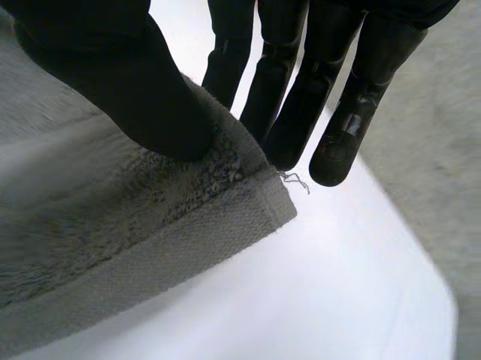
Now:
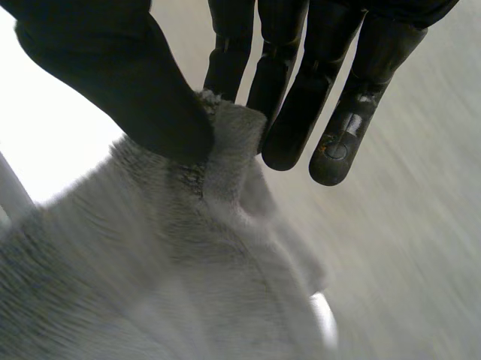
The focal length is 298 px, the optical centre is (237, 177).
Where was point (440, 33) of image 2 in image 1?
out of view
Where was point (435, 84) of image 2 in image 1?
out of view
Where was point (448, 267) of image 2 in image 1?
out of view
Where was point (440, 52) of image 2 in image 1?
out of view
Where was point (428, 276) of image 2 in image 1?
out of view
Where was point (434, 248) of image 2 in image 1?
out of view
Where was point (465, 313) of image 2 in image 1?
out of view
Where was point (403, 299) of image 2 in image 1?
out of view
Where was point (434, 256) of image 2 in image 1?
out of view
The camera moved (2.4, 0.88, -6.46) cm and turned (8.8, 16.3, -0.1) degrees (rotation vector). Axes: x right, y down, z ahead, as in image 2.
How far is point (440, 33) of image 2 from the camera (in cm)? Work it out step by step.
In image 1: out of view, so can't triangulate
Depth by eye ≈ 53.1 cm
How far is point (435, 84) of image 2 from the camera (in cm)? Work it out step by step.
In image 1: out of view, so can't triangulate
Depth by eye ≈ 54.7 cm
